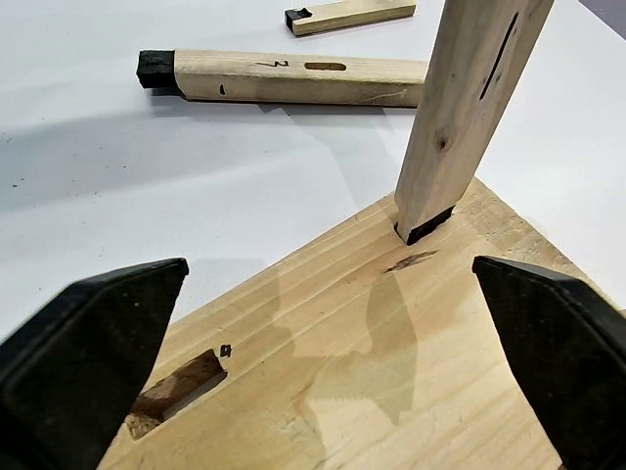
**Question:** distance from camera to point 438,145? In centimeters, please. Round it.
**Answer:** ~12 centimeters

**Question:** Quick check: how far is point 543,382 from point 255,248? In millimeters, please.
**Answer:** ~147 millimeters

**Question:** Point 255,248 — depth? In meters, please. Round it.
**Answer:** ~0.18 meters

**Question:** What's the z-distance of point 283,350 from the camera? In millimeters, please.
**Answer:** ~131 millimeters

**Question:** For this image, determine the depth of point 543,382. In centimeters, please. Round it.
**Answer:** ~7 centimeters

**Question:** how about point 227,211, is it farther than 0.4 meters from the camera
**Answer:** nope

